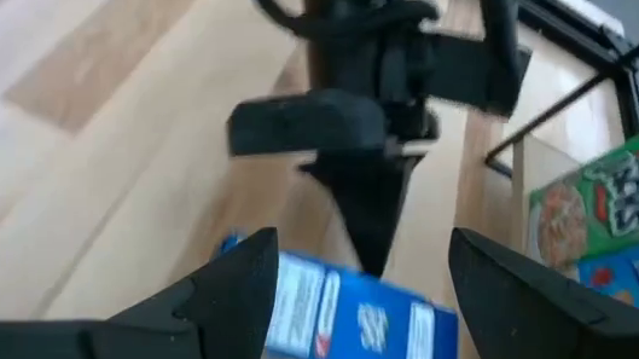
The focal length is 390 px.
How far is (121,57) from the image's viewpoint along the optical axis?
0.877 feet

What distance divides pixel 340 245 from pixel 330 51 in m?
0.130

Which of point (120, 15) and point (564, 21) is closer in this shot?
point (120, 15)

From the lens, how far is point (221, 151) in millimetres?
265

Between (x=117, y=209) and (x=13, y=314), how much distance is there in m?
0.067

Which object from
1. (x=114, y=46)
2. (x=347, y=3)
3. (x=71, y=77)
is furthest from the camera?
(x=114, y=46)

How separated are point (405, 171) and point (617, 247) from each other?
118mm

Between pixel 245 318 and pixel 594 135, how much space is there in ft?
1.652

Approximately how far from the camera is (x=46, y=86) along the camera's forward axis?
24.1 centimetres

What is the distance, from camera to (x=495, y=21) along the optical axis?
16.8cm

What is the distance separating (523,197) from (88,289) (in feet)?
0.941

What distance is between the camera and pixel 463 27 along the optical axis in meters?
0.440

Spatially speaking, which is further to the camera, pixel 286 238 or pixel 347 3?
pixel 286 238

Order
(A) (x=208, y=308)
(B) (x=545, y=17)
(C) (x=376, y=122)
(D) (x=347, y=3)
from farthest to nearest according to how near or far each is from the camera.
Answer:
(B) (x=545, y=17) → (D) (x=347, y=3) → (C) (x=376, y=122) → (A) (x=208, y=308)

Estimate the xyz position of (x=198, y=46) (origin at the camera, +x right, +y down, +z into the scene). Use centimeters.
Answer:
(-9.1, -10.0, 29.5)

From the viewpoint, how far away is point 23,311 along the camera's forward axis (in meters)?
0.191

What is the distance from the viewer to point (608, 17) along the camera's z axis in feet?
1.893

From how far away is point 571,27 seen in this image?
52.0cm

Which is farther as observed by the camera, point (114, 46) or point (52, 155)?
point (114, 46)

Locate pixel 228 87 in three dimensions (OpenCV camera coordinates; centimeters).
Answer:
(-6.7, -6.8, 28.9)

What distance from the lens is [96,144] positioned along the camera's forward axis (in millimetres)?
237

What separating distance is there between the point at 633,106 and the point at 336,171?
0.479m

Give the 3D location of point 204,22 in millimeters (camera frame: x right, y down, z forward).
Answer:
(-90, -124, 307)
